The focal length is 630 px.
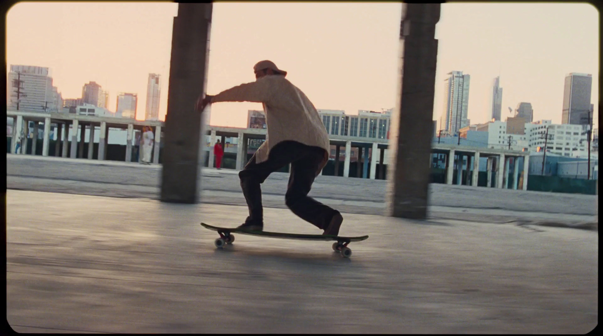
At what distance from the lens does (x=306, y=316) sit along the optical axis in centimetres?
301

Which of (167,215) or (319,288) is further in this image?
(167,215)

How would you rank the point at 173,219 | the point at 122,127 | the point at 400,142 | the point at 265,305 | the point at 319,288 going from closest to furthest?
the point at 265,305 → the point at 319,288 → the point at 173,219 → the point at 400,142 → the point at 122,127

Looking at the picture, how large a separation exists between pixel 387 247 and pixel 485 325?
297 centimetres

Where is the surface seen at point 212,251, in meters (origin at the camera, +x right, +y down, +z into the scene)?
(-0.72, 0.67, 5.08)

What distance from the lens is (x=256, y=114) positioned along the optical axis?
76.1m

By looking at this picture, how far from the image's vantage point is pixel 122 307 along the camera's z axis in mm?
3010

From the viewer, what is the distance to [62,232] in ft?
18.8

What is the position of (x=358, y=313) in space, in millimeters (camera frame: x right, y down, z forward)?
(285, 725, 3115)

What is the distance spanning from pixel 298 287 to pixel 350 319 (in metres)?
0.79

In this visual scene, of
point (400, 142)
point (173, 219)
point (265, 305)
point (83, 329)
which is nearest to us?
point (83, 329)

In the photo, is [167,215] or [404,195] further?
[404,195]

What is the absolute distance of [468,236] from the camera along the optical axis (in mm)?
7355

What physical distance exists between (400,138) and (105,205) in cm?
440

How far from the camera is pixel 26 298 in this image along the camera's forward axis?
311 centimetres

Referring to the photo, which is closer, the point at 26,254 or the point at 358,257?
the point at 26,254

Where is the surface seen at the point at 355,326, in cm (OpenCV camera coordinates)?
(25, 73, 288)

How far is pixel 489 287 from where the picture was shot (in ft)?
13.2

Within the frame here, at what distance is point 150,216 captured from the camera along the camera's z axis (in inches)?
305

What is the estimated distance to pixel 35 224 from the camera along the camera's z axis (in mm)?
6270

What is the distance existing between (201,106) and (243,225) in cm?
107

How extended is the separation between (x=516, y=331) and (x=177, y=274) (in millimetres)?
2085

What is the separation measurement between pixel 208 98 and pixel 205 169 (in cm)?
2816
